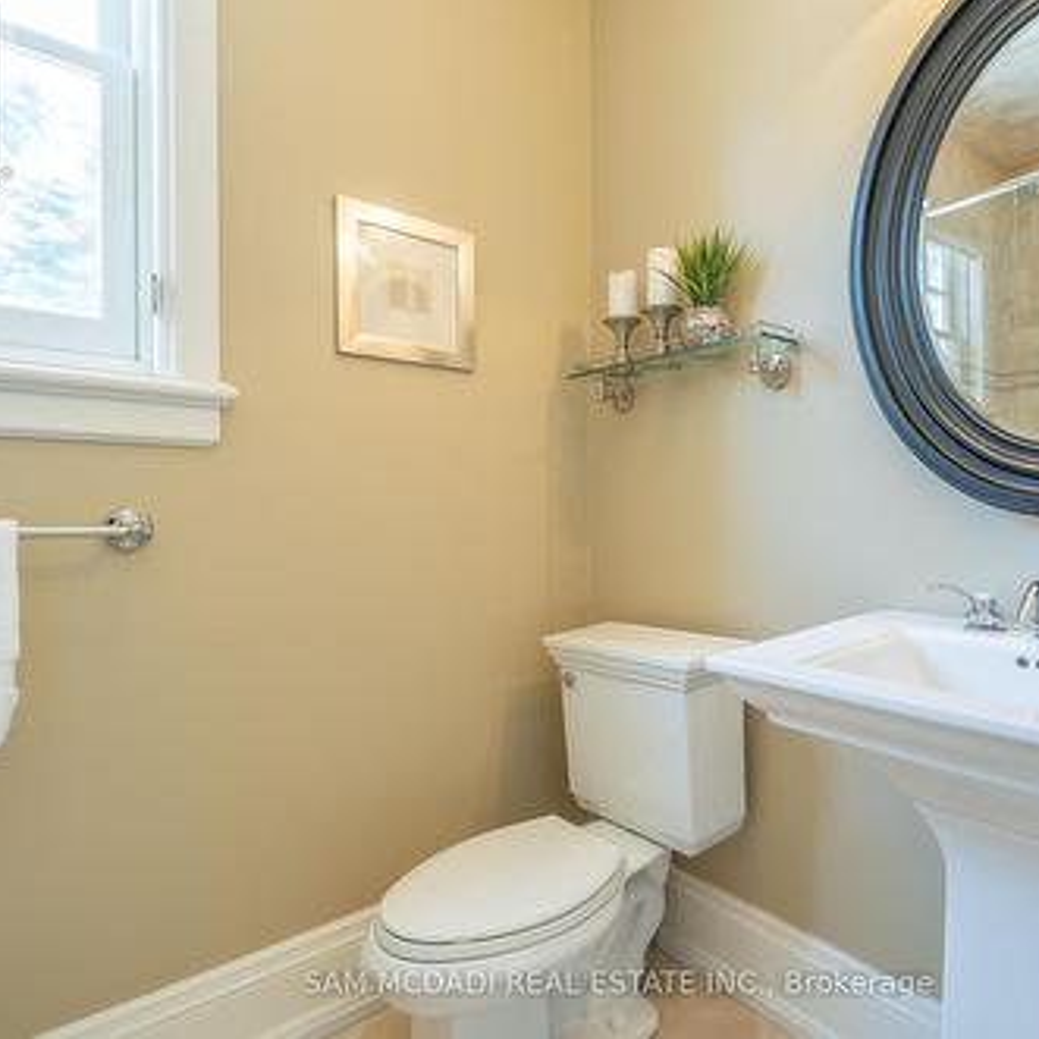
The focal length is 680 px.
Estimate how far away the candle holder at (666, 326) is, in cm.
154.6
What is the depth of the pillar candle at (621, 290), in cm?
156.7
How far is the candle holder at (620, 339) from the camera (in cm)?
161.6
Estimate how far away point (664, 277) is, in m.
1.512
